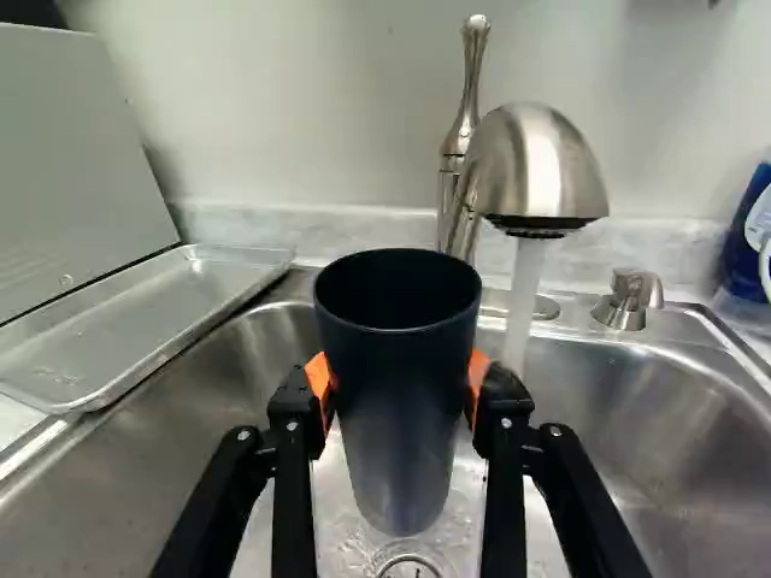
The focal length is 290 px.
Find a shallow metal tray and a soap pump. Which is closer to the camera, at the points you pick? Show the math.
Shallow metal tray: pixel (145, 319), depth ~ 36.0 cm
Soap pump: pixel (628, 299), depth ~ 31.3 cm
Comparison: 31.3 < 36.0
Closer: soap pump
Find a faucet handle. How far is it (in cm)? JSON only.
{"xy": [469, 92], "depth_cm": 26.3}
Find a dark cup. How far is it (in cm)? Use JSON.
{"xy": [402, 410], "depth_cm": 11.9}
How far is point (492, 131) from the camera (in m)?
0.144
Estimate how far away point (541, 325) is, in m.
0.326
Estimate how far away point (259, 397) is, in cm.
40.4
